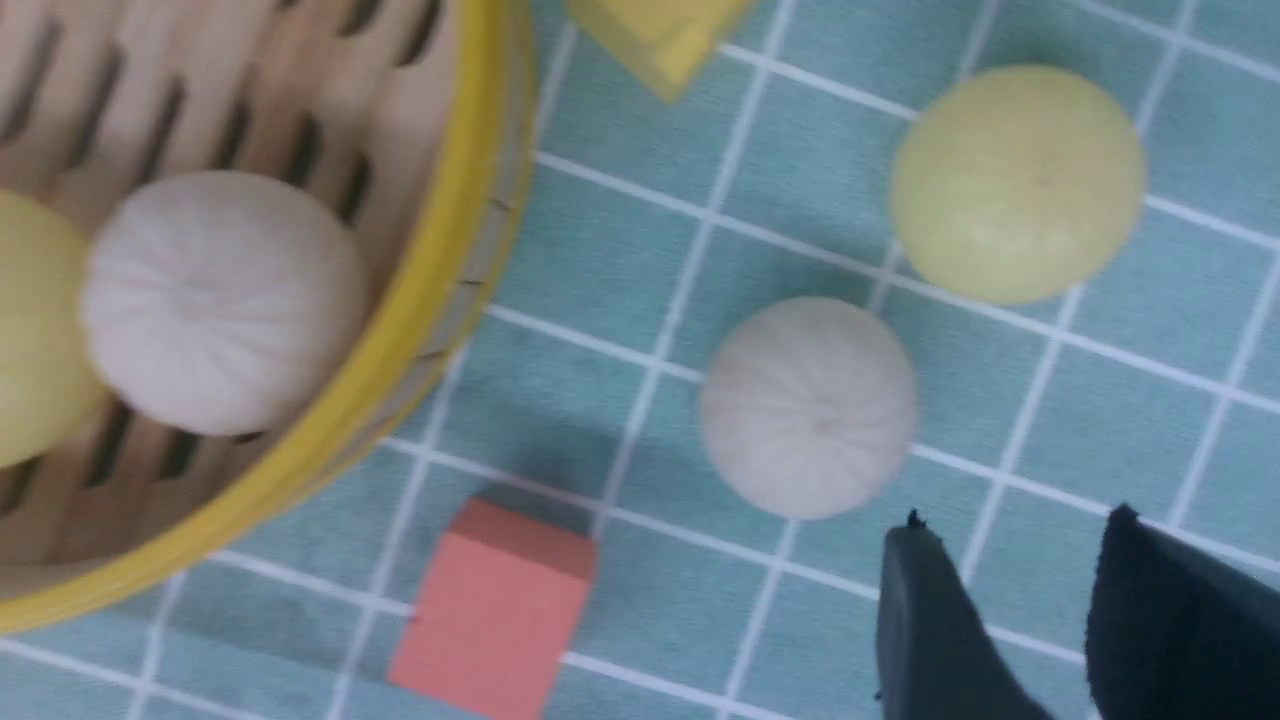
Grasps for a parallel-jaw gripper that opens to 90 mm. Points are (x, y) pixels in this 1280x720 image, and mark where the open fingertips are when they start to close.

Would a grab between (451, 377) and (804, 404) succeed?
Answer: No

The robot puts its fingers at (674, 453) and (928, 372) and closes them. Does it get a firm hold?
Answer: Yes

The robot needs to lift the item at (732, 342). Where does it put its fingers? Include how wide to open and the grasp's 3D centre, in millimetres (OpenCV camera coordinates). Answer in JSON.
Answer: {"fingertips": [[720, 527], [873, 273]], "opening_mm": 75, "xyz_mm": [35, 6, 228]}

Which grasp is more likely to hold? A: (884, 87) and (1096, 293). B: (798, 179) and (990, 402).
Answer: A

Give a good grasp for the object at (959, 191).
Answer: [[936, 49], [1033, 341]]

